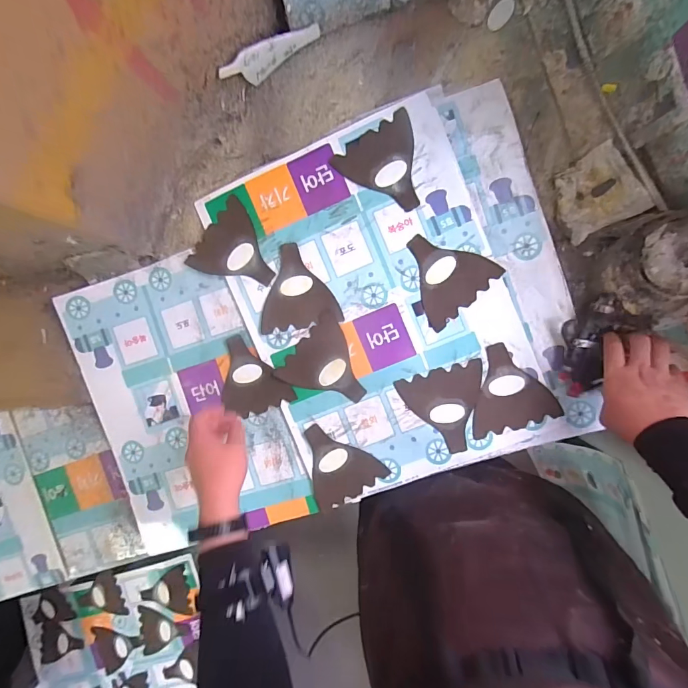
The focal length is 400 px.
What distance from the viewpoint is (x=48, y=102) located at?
0.386 metres

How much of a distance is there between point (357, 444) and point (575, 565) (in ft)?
0.988

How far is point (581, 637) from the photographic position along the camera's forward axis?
325 mm

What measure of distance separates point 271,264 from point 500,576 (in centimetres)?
48.3

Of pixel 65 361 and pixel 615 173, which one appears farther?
pixel 65 361

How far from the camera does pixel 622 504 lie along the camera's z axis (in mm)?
916

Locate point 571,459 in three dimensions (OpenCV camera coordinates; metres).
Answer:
(0.624, 0.316, 1.088)

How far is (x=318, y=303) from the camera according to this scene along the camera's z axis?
1.955ft

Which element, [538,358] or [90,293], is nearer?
[538,358]

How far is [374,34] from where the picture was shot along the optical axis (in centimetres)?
57.3

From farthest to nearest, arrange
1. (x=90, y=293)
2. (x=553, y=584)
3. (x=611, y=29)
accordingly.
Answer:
1. (x=90, y=293)
2. (x=611, y=29)
3. (x=553, y=584)

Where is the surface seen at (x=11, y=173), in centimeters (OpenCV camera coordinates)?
(-33.3, -17.1, 39.8)

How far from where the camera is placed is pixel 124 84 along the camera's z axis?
0.442 m

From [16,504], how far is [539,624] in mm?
838

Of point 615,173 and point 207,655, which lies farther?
point 615,173

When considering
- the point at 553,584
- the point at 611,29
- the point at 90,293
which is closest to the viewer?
the point at 553,584

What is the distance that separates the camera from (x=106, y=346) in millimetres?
649

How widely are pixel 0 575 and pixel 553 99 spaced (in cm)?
119.8

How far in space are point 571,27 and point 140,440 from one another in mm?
882

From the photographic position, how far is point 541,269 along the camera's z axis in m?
0.559

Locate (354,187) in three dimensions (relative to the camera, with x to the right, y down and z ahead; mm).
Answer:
(16, -227, 578)

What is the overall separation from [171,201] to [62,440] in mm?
452

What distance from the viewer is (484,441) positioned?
0.579 metres
